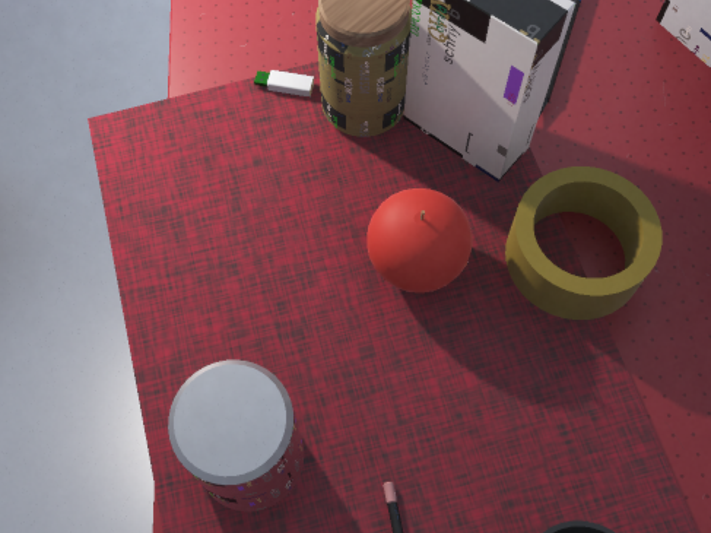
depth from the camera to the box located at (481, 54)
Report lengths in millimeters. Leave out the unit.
589
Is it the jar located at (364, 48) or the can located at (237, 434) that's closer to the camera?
can
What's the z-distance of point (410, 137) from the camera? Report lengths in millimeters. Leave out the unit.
719
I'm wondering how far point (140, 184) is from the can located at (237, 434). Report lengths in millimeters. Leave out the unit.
272
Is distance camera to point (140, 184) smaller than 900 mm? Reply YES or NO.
YES
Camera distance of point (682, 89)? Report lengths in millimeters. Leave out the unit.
738
